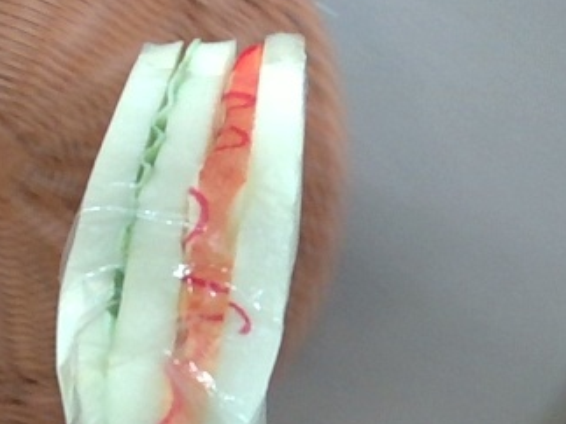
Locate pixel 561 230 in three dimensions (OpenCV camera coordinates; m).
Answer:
(0.130, 0.009, 0.335)

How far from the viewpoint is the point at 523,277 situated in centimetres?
33.9

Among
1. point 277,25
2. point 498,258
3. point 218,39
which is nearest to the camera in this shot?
point 277,25

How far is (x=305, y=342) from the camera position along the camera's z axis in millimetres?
337

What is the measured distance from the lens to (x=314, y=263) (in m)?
0.268

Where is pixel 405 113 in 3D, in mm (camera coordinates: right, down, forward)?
(55, -45, 317)

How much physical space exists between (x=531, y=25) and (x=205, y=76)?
192 millimetres

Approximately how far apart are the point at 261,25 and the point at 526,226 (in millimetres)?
163

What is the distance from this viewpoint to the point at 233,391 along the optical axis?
134mm

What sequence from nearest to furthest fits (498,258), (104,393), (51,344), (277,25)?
(104,393) → (277,25) → (51,344) → (498,258)

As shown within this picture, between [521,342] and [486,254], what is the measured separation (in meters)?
0.050

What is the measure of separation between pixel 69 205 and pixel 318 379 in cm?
14.9

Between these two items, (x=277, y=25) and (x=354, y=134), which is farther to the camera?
(x=354, y=134)

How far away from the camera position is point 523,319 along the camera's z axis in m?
0.343

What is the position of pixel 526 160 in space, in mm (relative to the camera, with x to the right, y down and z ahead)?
(111, -23, 326)

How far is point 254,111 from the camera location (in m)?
0.167

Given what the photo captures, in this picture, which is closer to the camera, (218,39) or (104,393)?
(104,393)

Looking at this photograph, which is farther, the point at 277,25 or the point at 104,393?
the point at 277,25

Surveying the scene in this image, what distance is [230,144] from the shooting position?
16.2cm

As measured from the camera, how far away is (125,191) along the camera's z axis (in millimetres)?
155

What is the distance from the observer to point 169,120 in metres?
0.167

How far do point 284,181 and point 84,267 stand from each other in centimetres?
4.9

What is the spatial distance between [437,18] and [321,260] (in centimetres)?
12.3
